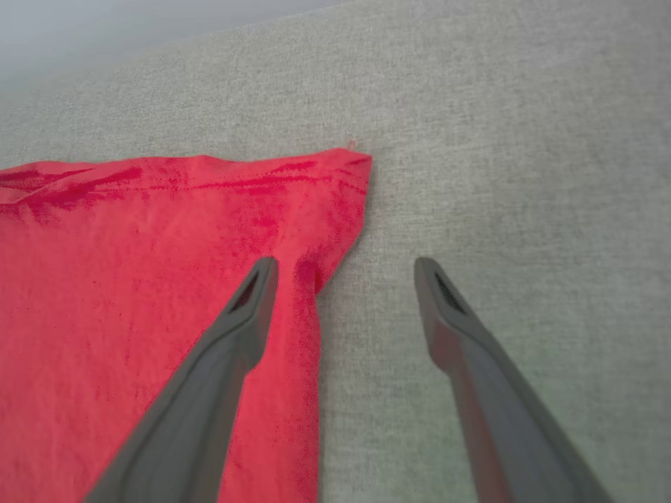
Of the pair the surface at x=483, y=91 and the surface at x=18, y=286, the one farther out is the surface at x=18, y=286.
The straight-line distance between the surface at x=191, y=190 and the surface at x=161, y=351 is three inches.
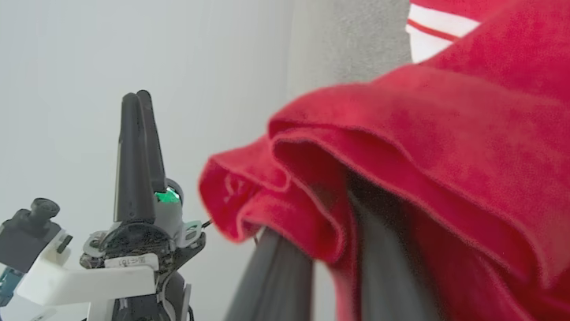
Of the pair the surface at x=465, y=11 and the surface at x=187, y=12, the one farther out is the surface at x=187, y=12.
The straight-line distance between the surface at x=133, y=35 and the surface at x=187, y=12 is four inches.
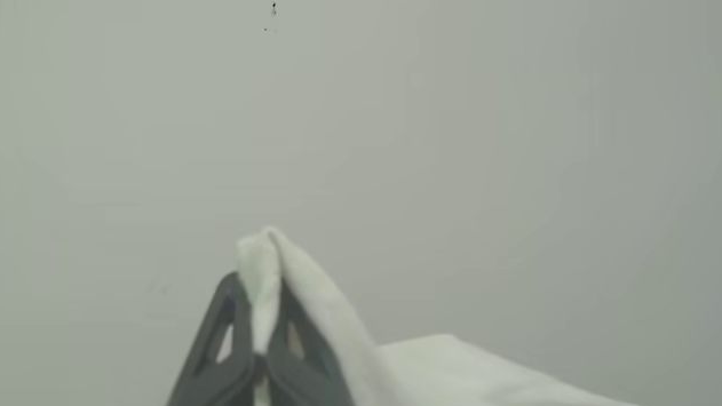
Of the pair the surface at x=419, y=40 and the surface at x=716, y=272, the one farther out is the surface at x=716, y=272.
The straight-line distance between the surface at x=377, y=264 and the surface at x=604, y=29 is twelve inches.
